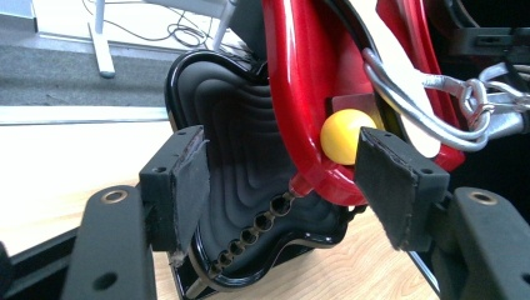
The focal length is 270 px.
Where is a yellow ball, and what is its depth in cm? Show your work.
Pixel: (343, 124)
Edges: (330, 158), (358, 110)
Apparent size = sqrt((358 - 330)^2 + (158 - 110)^2) = 56 px
True size ≈ 3.0 cm
Depth = focal length * true size / apparent size = 270 * 3.0 / 56 = 14.5 cm
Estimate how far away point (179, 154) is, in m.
0.085
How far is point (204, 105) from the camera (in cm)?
34.6
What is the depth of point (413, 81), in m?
0.167
